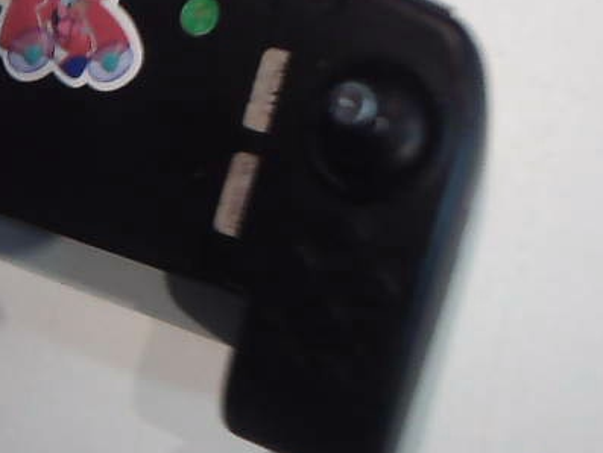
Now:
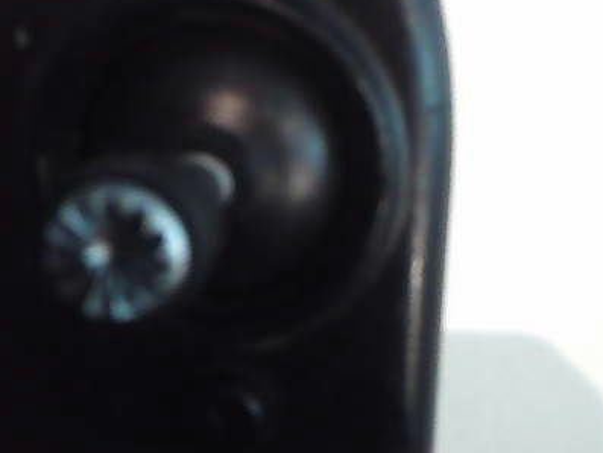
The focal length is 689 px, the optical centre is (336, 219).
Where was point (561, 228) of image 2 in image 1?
out of view
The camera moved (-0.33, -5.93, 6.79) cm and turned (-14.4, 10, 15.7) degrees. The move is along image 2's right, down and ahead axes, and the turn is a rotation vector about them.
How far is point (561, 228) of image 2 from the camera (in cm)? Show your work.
In image 1: out of view, so can't triangulate
Depth by eye ≈ 9.8 cm
